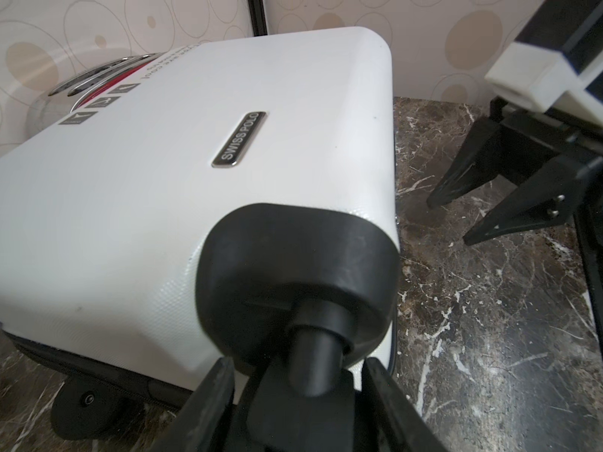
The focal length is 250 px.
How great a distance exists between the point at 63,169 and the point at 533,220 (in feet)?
1.16

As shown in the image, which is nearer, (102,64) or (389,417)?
(389,417)

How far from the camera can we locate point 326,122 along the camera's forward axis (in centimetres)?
15.1

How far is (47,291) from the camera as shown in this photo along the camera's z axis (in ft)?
0.36

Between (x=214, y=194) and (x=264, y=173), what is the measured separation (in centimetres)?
2.7

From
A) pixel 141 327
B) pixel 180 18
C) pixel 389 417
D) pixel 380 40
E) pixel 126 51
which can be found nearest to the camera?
pixel 389 417

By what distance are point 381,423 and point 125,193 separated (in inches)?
5.97

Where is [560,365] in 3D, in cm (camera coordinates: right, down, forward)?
(25.9, 13.1, 25.7)

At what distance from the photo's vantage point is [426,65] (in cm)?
62.8

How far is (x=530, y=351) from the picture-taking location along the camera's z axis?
0.27 m

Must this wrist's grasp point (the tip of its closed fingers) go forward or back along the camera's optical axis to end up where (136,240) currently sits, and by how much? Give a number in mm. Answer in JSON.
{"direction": "forward", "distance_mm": 18}

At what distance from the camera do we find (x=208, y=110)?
187 millimetres

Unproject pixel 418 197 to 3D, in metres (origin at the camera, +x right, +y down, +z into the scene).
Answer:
(0.189, -0.043, 0.415)

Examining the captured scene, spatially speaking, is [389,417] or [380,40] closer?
[389,417]

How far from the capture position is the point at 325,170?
123mm

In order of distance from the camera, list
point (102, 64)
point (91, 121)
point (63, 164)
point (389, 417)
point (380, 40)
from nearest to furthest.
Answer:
point (389, 417) < point (63, 164) < point (91, 121) < point (380, 40) < point (102, 64)

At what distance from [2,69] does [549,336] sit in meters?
0.75

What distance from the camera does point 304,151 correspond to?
5.30 inches

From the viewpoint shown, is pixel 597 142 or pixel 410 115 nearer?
pixel 597 142

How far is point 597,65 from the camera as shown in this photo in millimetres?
139

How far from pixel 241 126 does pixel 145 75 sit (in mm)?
192

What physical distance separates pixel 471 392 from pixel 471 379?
1.2 centimetres

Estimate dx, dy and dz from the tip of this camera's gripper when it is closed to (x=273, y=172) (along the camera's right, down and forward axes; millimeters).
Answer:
(-13, -76, 33)

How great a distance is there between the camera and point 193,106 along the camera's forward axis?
195 mm

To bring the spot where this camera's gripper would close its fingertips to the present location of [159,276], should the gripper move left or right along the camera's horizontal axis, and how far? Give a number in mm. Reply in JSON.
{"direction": "left", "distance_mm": 55}

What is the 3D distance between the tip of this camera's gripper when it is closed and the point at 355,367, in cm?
2.3

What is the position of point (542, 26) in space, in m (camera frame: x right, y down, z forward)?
(0.131, -0.102, 0.140)
